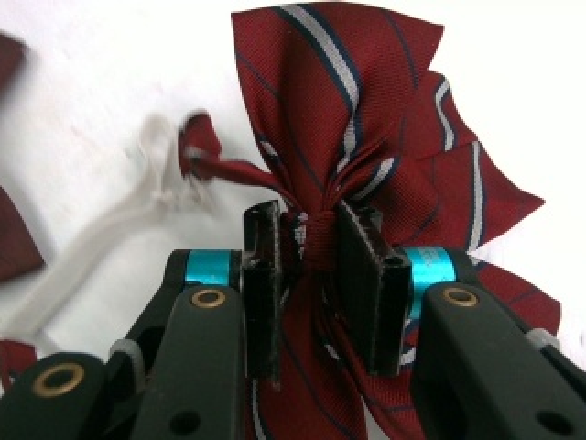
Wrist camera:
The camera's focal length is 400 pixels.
Query: I'd like the distance from the camera to the spot at pixel (376, 169). Report lengths in mm. Reply in plain English.
Result: The spot at pixel (376, 169) has a depth from the camera of 112 millimeters.
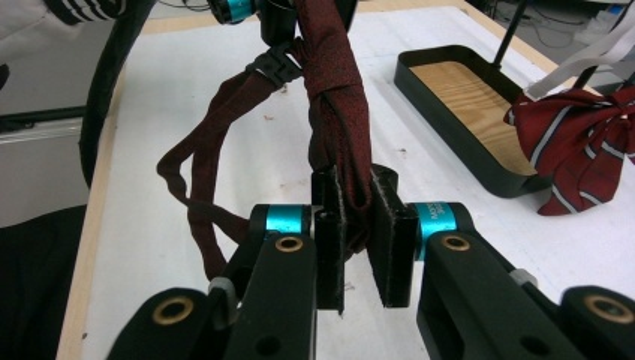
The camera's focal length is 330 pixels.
Query: I'd like the distance from the camera to the spot at pixel (441, 218). Report lengths in mm. Reply in plain English.
Result: The spot at pixel (441, 218) has a depth from the camera of 80 millimeters.
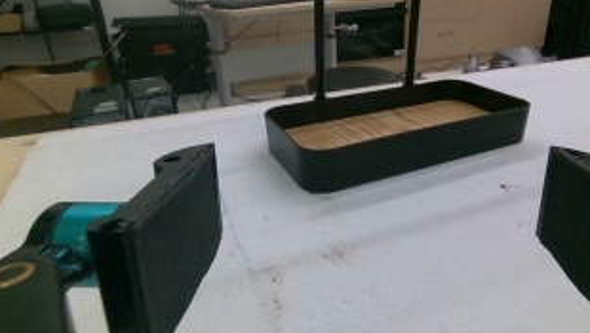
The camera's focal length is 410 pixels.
Query: I'd like the distance from the camera to the spot at pixel (168, 2). Report lengths in mm. Reply in plain English.
Result: The spot at pixel (168, 2) has a depth from the camera of 2767 millimeters.
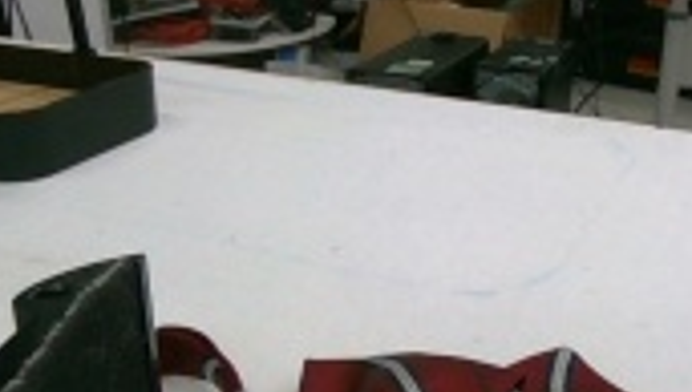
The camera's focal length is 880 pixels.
Query: I'd like the distance from the camera to the spot at pixel (625, 159). Report lengths in mm. Reply in plain English.
Result: The spot at pixel (625, 159) has a depth from the camera of 385 millimeters.
